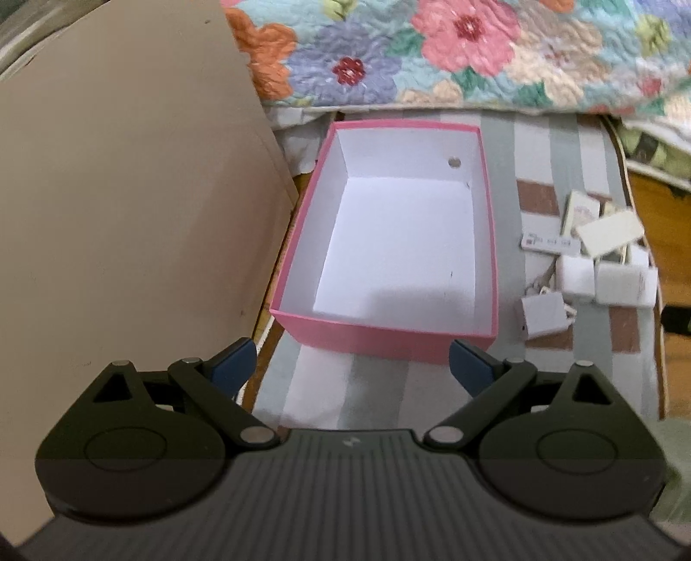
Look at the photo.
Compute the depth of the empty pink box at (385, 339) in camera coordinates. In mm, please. 293 mm
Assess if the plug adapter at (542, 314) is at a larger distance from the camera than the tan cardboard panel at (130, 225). yes
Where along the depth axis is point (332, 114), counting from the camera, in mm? 490 mm
